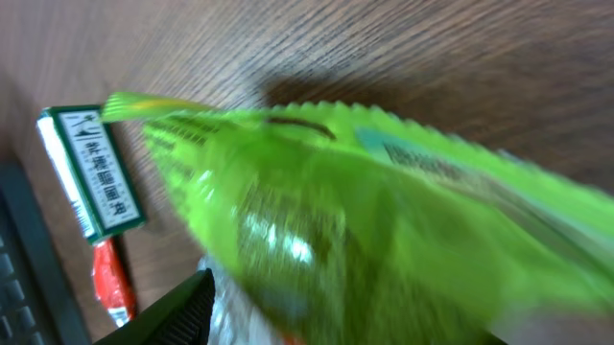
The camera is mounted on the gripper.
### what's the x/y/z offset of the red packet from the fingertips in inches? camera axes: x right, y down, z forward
(-6.5, 2.6, 6.7)

